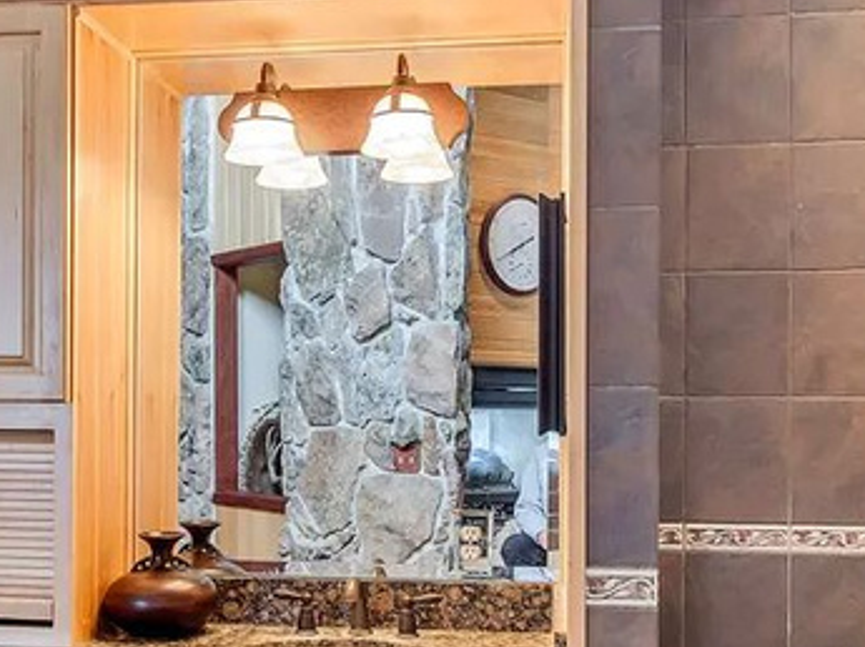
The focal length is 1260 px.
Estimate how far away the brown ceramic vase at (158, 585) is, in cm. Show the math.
Opposite edges: (101, 595), (218, 594)
Physical size: about 21.3 cm
Size in pixels = sqrt((218 - 101)^2 + (595 - 594)^2) = 117 px
Distance = focal length * physical size / size in pixels = 1260 * 21.3 / 117 = 229.4 cm
